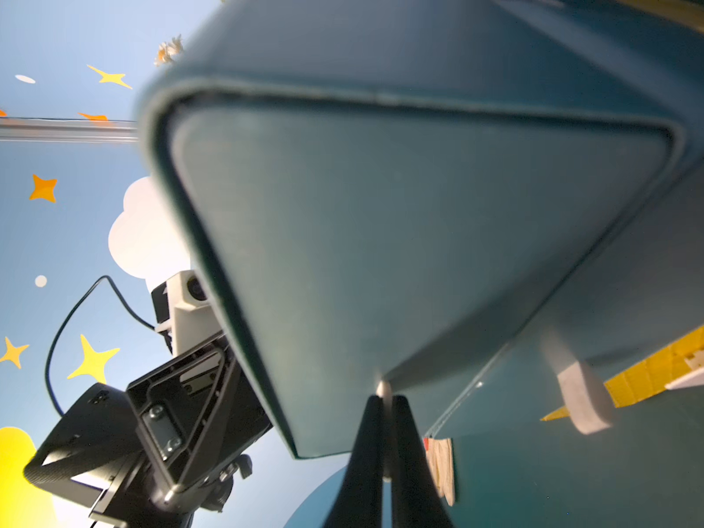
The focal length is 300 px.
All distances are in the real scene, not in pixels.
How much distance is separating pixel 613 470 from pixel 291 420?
0.804 ft

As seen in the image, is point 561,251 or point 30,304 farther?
point 30,304

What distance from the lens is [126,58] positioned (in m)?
0.49

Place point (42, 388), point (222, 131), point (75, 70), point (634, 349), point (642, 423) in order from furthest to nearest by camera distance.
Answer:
point (42, 388) > point (75, 70) > point (642, 423) > point (634, 349) > point (222, 131)

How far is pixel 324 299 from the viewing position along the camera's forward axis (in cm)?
6.5

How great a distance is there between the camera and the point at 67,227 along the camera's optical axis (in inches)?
26.65

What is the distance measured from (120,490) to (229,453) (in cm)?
12.8

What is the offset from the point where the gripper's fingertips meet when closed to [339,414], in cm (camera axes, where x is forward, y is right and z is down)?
(2.4, -1.7, 0.7)

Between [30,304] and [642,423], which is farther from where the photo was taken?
[30,304]

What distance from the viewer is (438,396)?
11.9 centimetres

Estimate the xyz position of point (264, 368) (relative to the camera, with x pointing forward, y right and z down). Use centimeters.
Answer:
(8.4, -2.3, 2.6)

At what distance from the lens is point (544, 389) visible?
0.428ft

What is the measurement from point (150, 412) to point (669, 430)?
1.005 feet

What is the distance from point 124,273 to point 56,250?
0.14 m

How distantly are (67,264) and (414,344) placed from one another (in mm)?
849

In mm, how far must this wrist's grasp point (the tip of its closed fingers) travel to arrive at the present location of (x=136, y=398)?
166

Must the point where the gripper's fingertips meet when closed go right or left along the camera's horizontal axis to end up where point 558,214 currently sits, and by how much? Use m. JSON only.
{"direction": "right", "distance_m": 0.025}

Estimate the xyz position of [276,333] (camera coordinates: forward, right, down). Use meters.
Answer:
(0.073, -0.018, 0.015)

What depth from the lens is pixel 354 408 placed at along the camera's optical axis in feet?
0.38

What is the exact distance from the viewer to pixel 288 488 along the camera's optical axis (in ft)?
2.29

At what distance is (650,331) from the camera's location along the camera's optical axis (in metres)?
0.10

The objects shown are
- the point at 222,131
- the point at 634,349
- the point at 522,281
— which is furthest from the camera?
the point at 634,349

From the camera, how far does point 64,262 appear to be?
2.202 ft

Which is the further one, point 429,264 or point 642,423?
point 642,423

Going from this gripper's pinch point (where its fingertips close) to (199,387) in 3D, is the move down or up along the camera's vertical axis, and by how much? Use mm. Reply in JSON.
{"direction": "down", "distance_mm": 20}

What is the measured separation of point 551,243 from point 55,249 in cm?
90.1

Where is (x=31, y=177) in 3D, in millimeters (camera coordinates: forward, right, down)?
(678, -674, -172)
